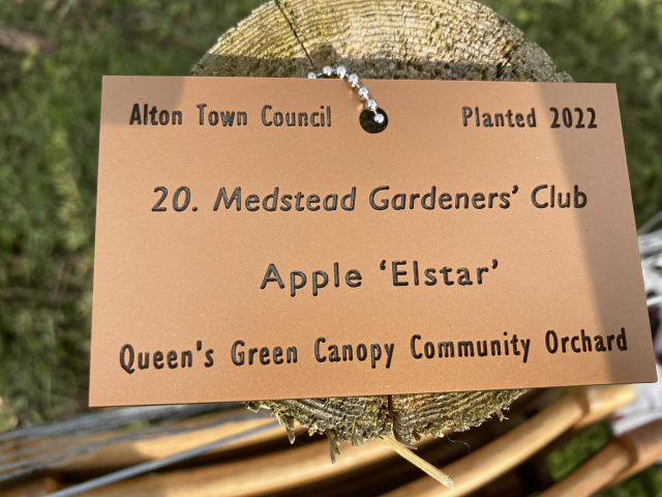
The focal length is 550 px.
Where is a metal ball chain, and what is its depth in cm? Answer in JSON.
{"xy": [354, 85], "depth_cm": 10.4}
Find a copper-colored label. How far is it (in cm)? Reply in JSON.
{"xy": [363, 242], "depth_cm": 10.1}
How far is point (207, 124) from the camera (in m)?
0.102
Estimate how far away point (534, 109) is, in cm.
10.7
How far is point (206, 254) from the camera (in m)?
0.099
